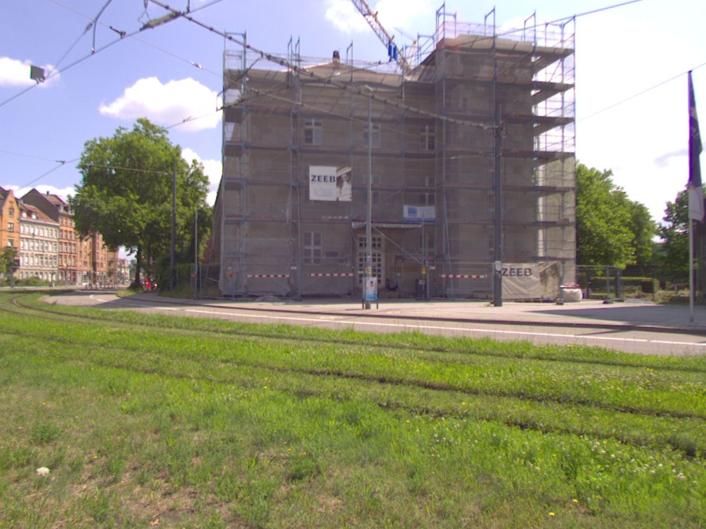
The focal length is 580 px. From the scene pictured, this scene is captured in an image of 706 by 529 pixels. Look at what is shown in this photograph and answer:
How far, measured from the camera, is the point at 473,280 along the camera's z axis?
29335mm

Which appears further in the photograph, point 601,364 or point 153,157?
point 153,157

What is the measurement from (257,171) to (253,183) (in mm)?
1874

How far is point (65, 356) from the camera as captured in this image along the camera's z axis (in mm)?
9639

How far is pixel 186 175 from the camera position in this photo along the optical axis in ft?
196

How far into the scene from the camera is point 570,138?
115ft

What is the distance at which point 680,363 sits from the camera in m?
9.51

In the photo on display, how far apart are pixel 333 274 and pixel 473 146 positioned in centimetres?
1112

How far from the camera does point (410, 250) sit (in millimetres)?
35286

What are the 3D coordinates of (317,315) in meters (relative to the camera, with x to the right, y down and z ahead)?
(-1.35, 1.89, 21.76)

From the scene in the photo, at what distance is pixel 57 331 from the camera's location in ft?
46.4

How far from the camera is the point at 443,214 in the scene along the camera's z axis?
35.9 metres

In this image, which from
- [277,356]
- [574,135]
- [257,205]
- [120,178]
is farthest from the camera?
[120,178]

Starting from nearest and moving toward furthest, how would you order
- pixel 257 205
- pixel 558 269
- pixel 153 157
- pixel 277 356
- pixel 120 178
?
pixel 277 356
pixel 558 269
pixel 257 205
pixel 153 157
pixel 120 178

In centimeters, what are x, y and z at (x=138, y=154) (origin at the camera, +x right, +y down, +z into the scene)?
(-2087, -1038, 5435)

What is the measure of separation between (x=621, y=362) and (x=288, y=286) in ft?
81.3

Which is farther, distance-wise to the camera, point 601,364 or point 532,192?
point 532,192

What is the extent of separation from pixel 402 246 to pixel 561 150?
35.9ft

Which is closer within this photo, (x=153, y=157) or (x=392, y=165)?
(x=392, y=165)

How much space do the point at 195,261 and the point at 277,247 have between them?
9025 mm

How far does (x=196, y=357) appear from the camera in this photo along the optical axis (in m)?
9.90

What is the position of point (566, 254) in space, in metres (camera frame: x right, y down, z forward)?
(12.56, -0.57, 35.32)

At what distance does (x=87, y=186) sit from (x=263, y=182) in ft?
98.9
